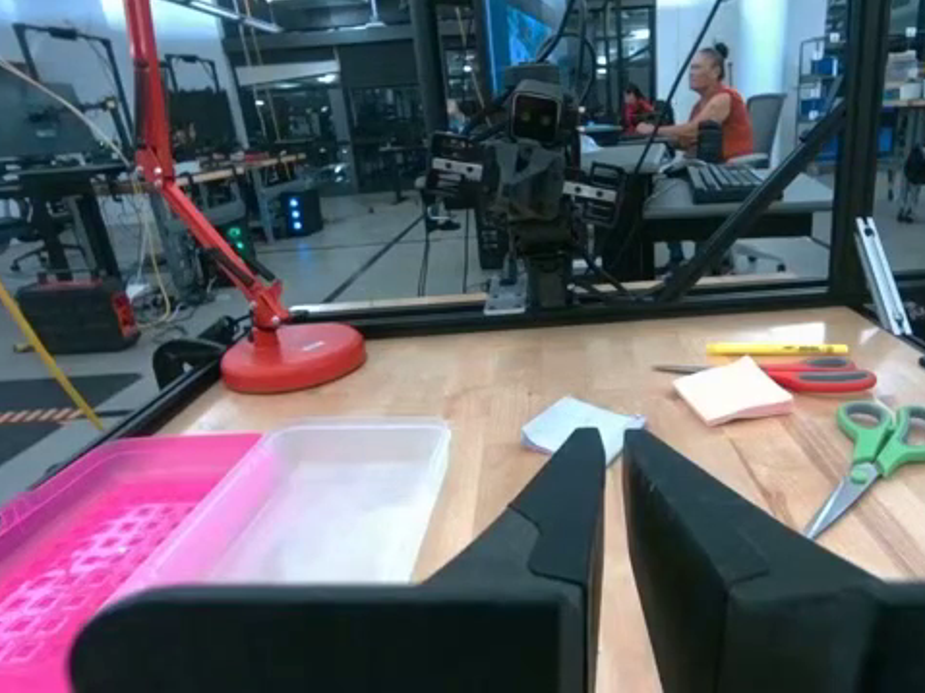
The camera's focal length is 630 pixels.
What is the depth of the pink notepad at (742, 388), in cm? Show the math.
Actual size ≈ 7.9 cm
Endpoints: (684, 398), (776, 383)
Size in pixels = √((776 − 684)² + (398 − 383)²) = 93 px
Distance from the camera = focal length × actual size / size in pixels = 630 × 7.9 / 93 = 53.5 cm
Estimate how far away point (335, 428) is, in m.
0.460
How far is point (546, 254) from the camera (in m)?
0.746
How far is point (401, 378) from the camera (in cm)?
63.8
